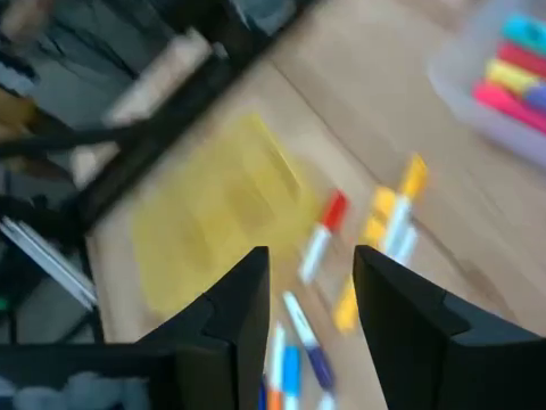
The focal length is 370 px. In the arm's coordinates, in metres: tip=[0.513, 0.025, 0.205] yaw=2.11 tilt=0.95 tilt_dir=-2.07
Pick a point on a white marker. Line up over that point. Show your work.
White marker: pixel (329, 223)
Going straight down, the gripper lands at: (462, 324)
Offset right in the picture ≈ -0.096 m
Offset up in the picture ≈ 0.093 m
Picture right, in the arm's axes = (cos(yaw), sin(yaw)) = (cos(2.11), sin(2.11)) = (-0.513, 0.858)
Picture up, in the arm's axes = (-sin(yaw), cos(yaw)) = (-0.858, -0.513)
Move = offset right × picture right + offset up × picture up = -0.096 × (-0.513, 0.858) + 0.093 × (-0.858, -0.513) = (-0.031, -0.130) m
Target = tip + move = (0.513, 0.025) + (-0.031, -0.130) = (0.482, -0.105) m
Length of the move = √((-0.031)² + (-0.130)²) = 0.134 m
Lined up already (within 0.02 m)? 0.134 ≥ 0.02, so no
